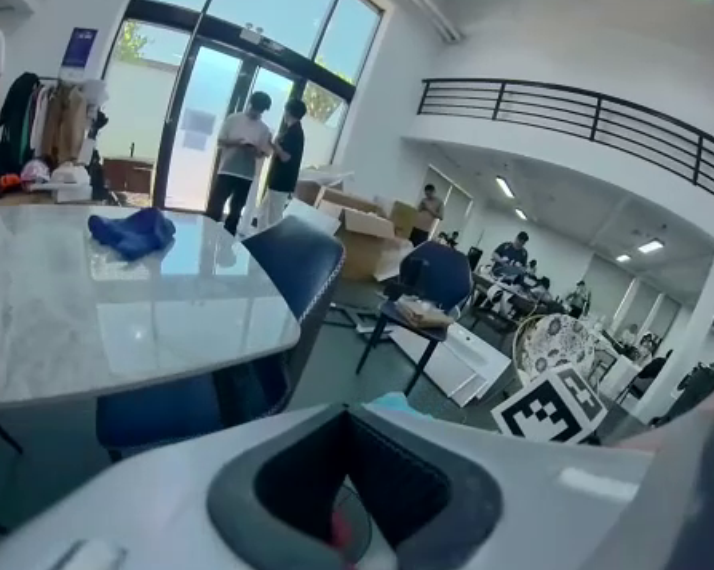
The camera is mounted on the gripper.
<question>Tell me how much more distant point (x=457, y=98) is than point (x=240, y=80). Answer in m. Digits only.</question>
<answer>1.01</answer>
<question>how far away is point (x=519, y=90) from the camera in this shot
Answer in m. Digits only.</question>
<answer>2.68</answer>
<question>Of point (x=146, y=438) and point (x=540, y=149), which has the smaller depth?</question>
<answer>point (x=146, y=438)</answer>
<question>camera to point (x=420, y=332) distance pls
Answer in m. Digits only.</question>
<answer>1.15</answer>
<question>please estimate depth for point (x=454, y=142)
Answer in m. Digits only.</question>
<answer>3.40</answer>
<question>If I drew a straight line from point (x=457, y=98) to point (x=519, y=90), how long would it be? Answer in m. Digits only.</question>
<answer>1.04</answer>
